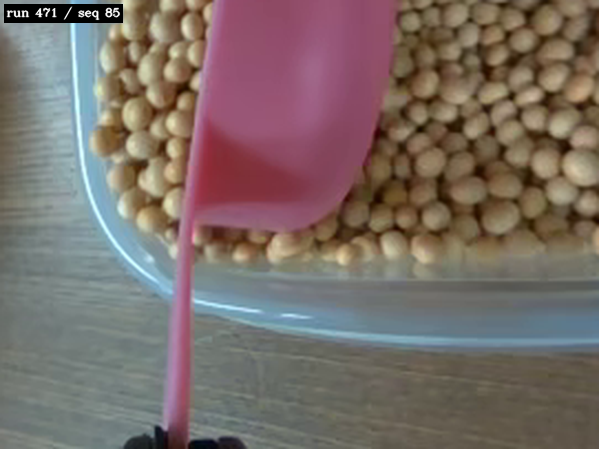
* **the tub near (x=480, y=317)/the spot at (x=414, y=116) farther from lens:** spot at (x=414, y=116)
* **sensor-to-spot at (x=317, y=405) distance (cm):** 23
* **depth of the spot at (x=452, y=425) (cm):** 21
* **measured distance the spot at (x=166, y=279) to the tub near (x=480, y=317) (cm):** 7
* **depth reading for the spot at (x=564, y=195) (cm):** 16
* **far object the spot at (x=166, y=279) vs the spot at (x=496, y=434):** spot at (x=496, y=434)
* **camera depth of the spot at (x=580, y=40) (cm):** 17
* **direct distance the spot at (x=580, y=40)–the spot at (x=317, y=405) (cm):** 13
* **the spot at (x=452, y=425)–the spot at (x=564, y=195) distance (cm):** 8
